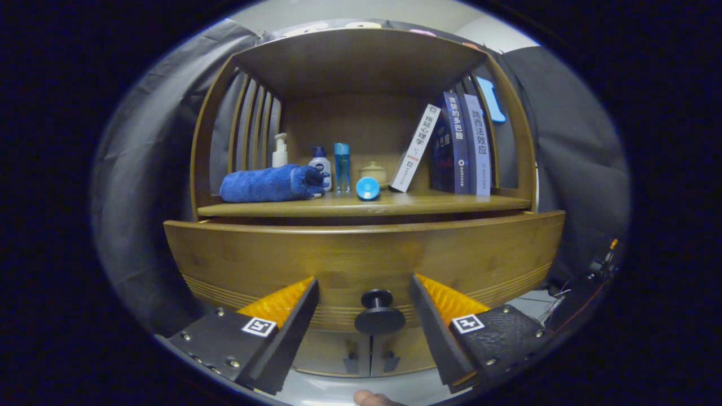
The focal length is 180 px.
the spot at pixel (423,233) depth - 14.8 centimetres
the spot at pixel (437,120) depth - 38.6 centimetres
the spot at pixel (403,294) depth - 15.6 centimetres
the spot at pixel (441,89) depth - 41.7 centimetres
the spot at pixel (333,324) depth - 15.8 centimetres
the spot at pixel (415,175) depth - 54.1 centimetres
